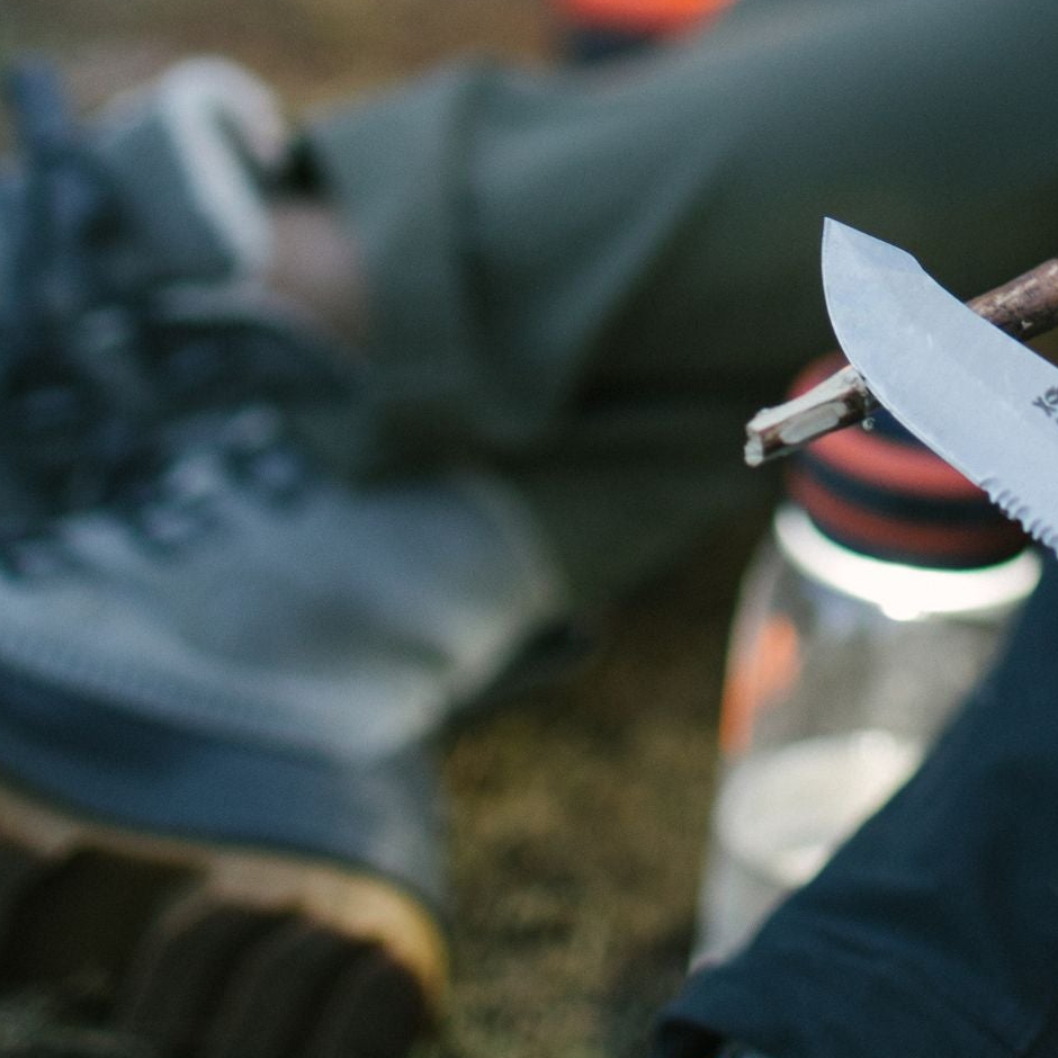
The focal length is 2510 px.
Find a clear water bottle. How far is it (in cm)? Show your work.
Location: (850, 658)
Opposite edges: (716, 959), (934, 456)
Apparent span = sqrt((934 - 716)^2 + (959 - 456)^2) = 548 px
Actual span ≈ 16.2 cm
Depth = focal length * actual span / apparent span = 2510 * 16.2 / 548 = 74.2 cm
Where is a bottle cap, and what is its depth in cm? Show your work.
Location: (896, 495)
Opposite edges: (789, 394), (1012, 557)
Apparent span = sqrt((1012 - 789)^2 + (557 - 394)^2) = 276 px
Actual span ≈ 7.6 cm
Depth = focal length * actual span / apparent span = 2510 * 7.6 / 276 = 69.1 cm
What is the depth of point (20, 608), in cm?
65.2
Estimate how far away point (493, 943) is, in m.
0.693
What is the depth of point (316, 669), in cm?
69.4
